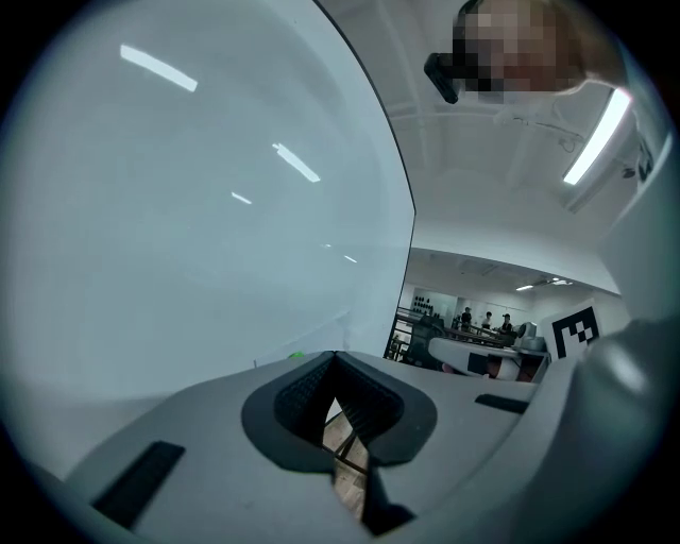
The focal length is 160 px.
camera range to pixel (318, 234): 8.0 inches
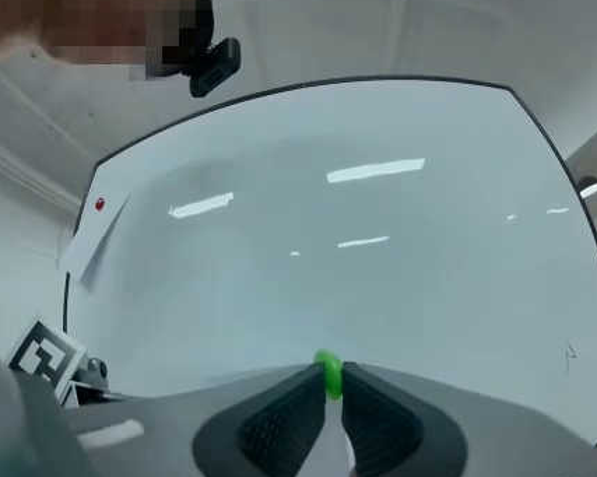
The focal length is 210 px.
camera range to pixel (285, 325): 9.8 inches
